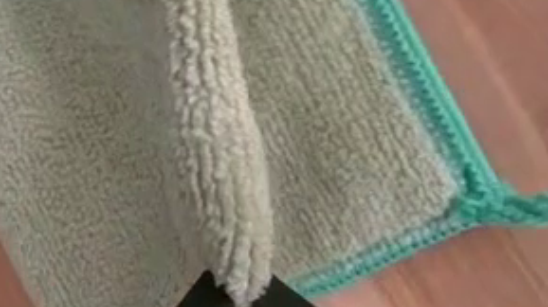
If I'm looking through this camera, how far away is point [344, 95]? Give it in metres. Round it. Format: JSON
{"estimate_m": 0.14}
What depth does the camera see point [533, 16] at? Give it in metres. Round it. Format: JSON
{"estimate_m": 0.14}
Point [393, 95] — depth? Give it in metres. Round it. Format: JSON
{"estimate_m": 0.14}
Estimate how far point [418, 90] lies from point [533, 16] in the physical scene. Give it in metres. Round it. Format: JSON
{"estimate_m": 0.03}
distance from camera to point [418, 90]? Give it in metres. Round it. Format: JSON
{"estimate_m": 0.14}
